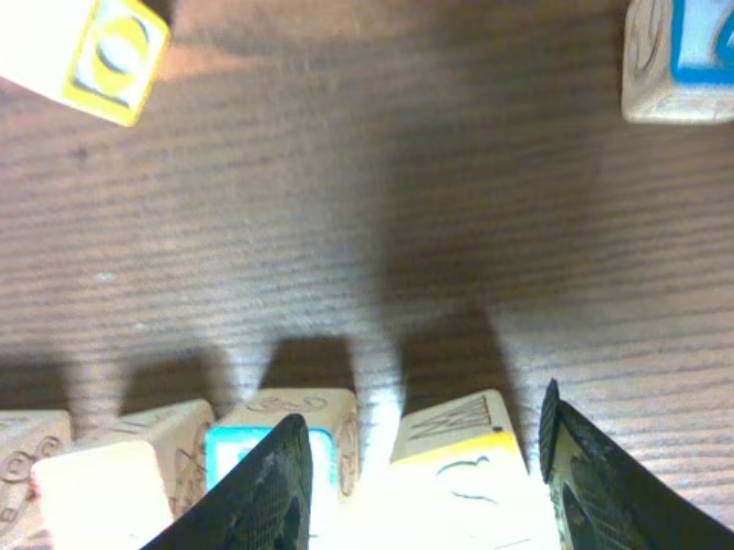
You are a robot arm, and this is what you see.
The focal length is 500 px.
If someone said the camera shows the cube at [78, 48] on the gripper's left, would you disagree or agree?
Agree.
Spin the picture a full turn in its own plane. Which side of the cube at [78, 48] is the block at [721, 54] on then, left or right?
Right.
